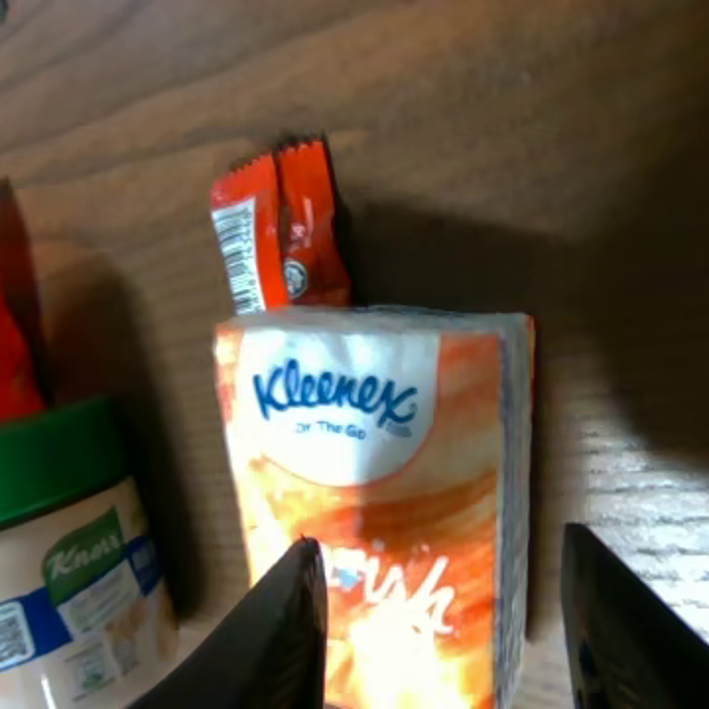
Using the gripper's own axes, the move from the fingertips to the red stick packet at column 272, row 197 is 3.3 cm to the left, 4.5 cm up and 6.3 cm forward.
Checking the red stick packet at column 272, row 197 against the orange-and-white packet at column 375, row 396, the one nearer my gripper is the orange-and-white packet.
